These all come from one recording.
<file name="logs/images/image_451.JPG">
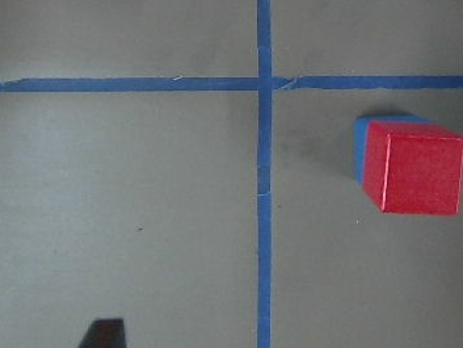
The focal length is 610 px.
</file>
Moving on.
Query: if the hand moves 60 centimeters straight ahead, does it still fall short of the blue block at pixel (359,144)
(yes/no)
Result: no
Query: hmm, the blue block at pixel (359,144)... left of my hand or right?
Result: Right, as far as I can tell.
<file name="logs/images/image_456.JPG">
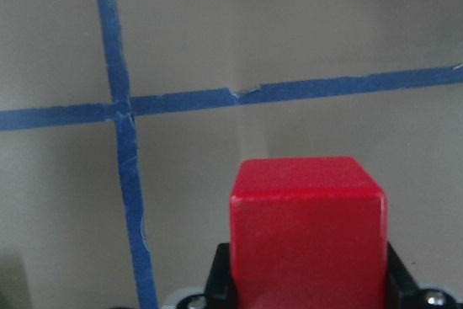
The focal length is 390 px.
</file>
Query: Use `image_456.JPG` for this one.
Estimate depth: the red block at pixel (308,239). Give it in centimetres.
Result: 12.6 centimeters or so.
